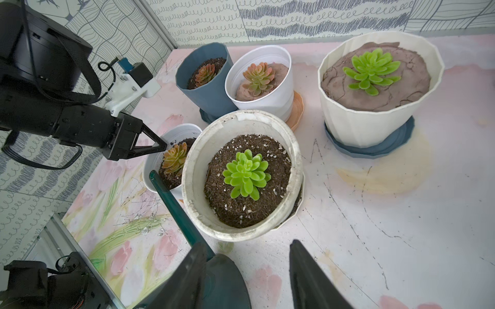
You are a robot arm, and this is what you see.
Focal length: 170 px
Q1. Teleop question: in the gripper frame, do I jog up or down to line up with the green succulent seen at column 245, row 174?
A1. It's down.

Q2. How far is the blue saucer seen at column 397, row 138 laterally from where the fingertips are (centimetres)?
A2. It comes to 25.0 cm right.

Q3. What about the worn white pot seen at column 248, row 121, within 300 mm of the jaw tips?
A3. yes

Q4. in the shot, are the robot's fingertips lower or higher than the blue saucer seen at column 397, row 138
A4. In the shot, the robot's fingertips appear lower than the blue saucer seen at column 397, row 138.

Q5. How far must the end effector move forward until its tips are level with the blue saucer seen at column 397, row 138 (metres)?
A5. Approximately 0.203 m.

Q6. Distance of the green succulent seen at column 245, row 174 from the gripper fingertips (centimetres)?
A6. About 13.0 cm straight-line.

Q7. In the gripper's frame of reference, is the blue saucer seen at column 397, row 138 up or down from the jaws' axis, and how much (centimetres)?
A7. Move the gripper 2.3 cm down.

